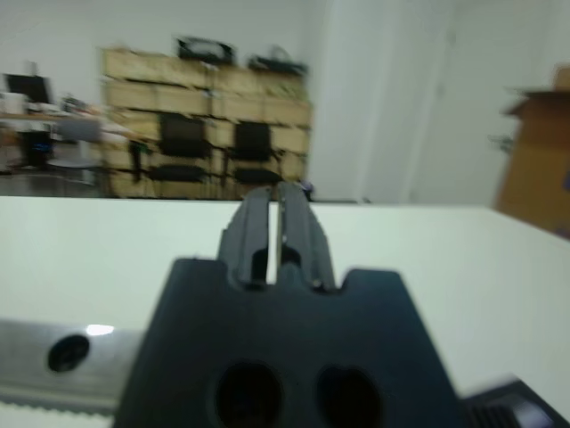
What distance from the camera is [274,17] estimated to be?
2.832 m

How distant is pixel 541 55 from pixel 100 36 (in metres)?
3.904

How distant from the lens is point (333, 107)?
256.3 cm

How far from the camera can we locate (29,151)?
118.34 inches

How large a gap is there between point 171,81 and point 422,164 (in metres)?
2.634

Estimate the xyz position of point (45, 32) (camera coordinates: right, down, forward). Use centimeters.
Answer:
(-244.8, -198.5, 273.0)

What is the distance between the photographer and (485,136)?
2.036 m

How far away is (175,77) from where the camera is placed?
8.633ft

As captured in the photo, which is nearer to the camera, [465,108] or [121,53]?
[465,108]

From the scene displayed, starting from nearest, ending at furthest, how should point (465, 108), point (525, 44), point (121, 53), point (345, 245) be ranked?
point (345, 245) → point (525, 44) → point (465, 108) → point (121, 53)

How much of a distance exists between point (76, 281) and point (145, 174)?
7.538 ft

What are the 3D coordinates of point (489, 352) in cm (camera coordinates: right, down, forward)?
(23.6, 14.8, 27.8)

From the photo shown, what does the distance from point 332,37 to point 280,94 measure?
72.1 cm

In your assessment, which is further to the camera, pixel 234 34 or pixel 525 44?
pixel 234 34

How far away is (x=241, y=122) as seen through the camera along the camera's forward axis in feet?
8.485

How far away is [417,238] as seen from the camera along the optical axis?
574mm

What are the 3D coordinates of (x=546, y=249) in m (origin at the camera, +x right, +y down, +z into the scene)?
(0.632, 0.077, 0.586)

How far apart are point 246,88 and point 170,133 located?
90.9cm

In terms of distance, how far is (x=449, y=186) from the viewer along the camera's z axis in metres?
2.336

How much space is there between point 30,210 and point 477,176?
2.684m

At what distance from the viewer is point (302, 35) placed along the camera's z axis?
2.839 meters

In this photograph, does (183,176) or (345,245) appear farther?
(183,176)

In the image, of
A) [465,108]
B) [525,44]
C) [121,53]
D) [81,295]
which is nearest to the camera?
[81,295]
